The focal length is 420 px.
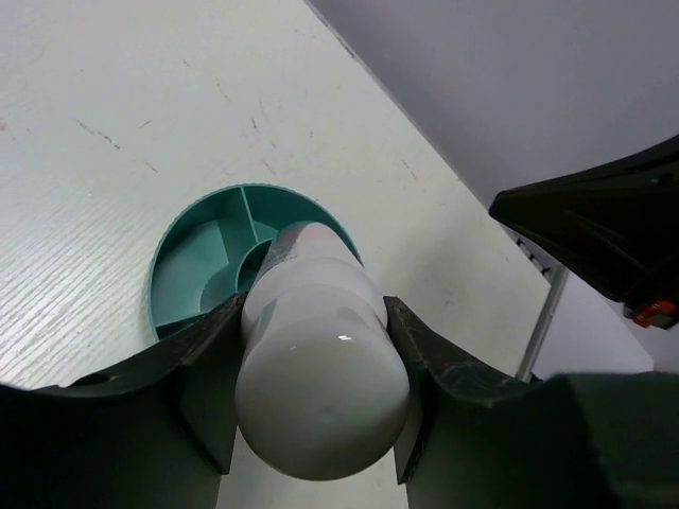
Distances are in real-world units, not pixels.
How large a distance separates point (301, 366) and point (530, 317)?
0.513 metres

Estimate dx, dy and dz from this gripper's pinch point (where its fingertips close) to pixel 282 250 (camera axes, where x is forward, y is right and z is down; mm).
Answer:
(10, -13, -20)

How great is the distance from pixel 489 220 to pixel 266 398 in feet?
1.629

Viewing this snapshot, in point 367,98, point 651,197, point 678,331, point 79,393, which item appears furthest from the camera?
point 678,331

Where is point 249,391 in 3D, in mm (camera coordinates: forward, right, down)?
(91, -18, 29)

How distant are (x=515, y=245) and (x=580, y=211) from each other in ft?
1.179

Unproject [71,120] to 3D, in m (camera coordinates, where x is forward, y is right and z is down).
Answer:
(0.319, -0.201, -0.107)

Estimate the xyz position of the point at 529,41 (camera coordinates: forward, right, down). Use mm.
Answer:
(416, 200, -219)

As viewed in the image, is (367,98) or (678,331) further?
(678,331)

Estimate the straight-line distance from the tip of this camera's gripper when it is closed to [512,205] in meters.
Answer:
0.135

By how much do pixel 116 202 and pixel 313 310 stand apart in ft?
0.925

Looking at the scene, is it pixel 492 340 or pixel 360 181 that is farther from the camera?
pixel 492 340

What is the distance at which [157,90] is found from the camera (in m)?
0.357

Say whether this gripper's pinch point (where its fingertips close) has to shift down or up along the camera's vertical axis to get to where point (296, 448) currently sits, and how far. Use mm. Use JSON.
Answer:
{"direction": "down", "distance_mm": 26}

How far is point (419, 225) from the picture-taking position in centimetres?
47.0

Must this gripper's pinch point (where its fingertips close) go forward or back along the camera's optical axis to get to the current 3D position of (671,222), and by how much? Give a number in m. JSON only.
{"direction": "forward", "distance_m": 0.032}

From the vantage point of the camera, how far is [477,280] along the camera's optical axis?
495 mm

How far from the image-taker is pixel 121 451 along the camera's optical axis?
0.208ft

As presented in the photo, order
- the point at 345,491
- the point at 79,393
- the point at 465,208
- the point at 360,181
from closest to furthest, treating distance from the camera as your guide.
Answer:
the point at 79,393, the point at 345,491, the point at 360,181, the point at 465,208

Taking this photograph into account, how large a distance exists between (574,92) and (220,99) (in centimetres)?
36.0

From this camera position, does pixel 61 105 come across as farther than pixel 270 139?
No

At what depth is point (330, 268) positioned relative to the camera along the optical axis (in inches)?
4.99

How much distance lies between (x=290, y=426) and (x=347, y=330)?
0.025 meters

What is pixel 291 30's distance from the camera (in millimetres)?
443

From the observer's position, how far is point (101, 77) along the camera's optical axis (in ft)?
1.104

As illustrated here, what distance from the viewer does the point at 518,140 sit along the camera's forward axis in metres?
0.496

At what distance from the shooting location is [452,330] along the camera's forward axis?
459mm
